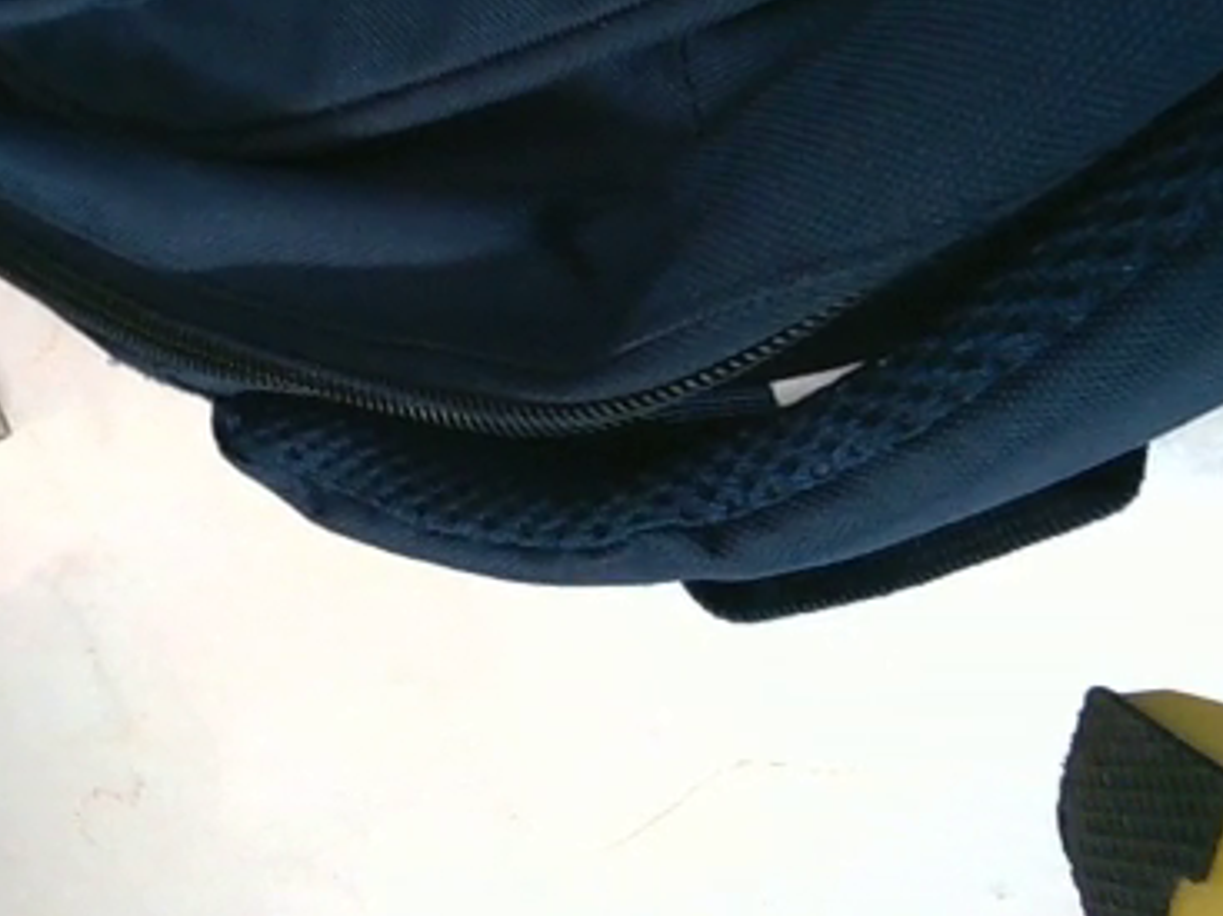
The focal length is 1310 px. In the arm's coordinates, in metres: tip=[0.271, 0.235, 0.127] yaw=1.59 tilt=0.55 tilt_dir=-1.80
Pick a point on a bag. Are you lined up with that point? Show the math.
Bag: at (718, 28)
Where the gripper would land: (727, 443)
Gap right in the image ~ -0.007 m
Gap up in the image ~ 0.043 m
Image right, in the arm's axes = (cos(yaw), sin(yaw)) = (cos(1.59), sin(1.59)) = (-0.019, 1.000)
Image up, in the arm's axes = (-sin(yaw), cos(yaw)) = (-1.000, -0.019)
Move = gap right * image right + gap up * image up = -0.007 * (-0.019, 1.000) + 0.043 * (-1.000, -0.019) = (-0.043, -0.008) m
New position = tip + move = (0.271, 0.235) + (-0.043, -0.008) = (0.228, 0.227) m
Distance to move = sqrt((-0.043)**2 + (-0.008)**2) = 0.044 m
Lined up (within 0.02 m)? 0.044 >= 0.02, so no
